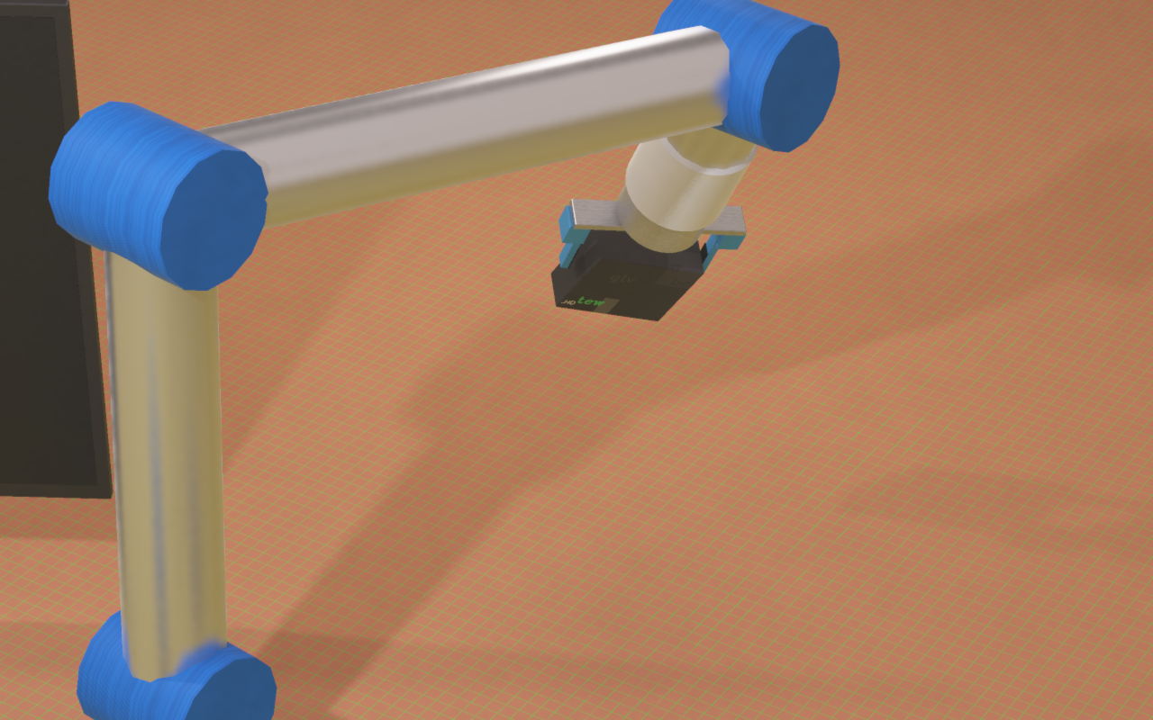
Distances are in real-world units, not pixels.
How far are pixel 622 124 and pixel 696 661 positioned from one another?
433 millimetres

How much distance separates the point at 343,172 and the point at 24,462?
42.9cm

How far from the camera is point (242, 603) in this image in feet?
7.384

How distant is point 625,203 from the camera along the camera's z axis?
2.161 m

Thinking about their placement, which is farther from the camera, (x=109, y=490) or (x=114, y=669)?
(x=109, y=490)

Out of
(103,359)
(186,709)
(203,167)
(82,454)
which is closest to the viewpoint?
(203,167)

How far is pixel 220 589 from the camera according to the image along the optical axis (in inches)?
76.81

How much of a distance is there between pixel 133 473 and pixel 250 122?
22.6 cm

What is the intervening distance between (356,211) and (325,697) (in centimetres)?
69.0

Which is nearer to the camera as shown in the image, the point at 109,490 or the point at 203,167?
the point at 203,167

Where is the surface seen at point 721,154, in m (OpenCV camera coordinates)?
(0.096, -0.136, 2.068)

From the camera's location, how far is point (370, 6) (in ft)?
10.162

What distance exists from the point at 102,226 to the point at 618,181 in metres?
1.043

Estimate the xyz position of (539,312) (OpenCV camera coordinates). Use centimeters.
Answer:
(-3.1, -3.9, 259.8)

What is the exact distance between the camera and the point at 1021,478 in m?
2.392

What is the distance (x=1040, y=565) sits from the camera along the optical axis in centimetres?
229.5

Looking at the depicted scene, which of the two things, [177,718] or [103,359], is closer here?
[177,718]

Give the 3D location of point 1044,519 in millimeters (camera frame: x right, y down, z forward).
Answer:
(351, 120, 2345)

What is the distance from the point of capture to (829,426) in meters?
2.453

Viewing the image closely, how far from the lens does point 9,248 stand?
6.782 feet

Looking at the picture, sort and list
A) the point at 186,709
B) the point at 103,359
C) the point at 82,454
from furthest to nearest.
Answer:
the point at 103,359 → the point at 82,454 → the point at 186,709

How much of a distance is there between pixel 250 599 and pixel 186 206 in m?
0.544

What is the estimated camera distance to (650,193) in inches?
83.46
